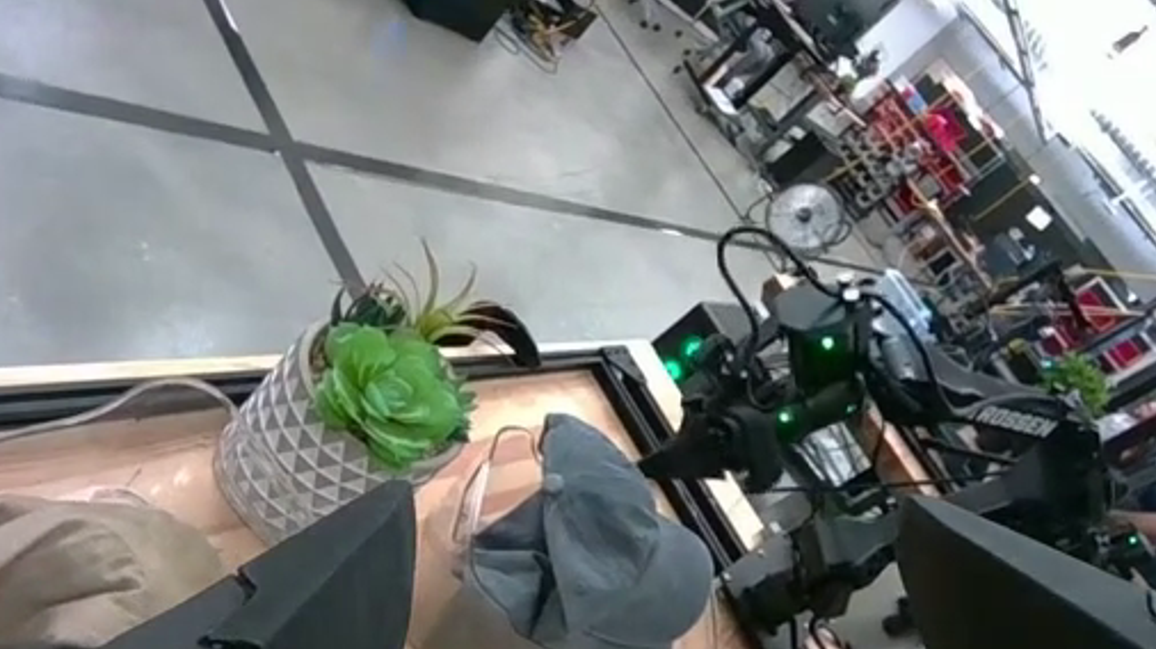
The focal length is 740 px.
Query: Would the horizontal pixel coordinate of the centre be larger than that of the plant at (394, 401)?
Result: Yes
Query: Told to pick the object farther right in the photo, which should the robot choose: the hat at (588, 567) or the plant?
Result: The hat
Query: Suppose a life-size photo of the hat is scaled to the real-world size of the plant. Does it get enlarged?
Result: No
Query: If both sat the same distance from one lamp, which of the hat or the plant would cast the smaller shadow?
Result: The plant
Query: If this photo were printed as a transparency, would the cloth at (23, 570) appear on the left or right when viewed face-up?
Result: Left
